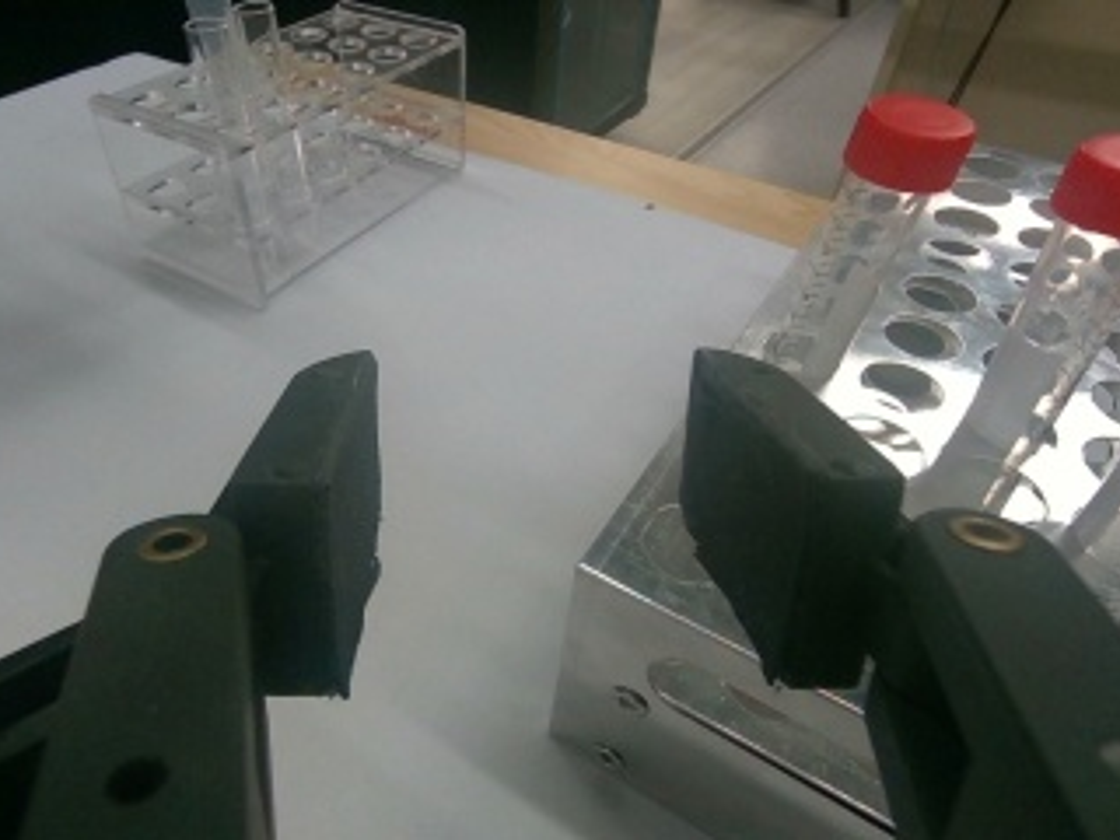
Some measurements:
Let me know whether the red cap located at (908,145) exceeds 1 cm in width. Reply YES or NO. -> YES
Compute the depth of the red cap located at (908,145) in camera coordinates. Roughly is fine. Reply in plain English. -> Along the camera's viewing axis, the red cap located at (908,145) is 14 cm out.
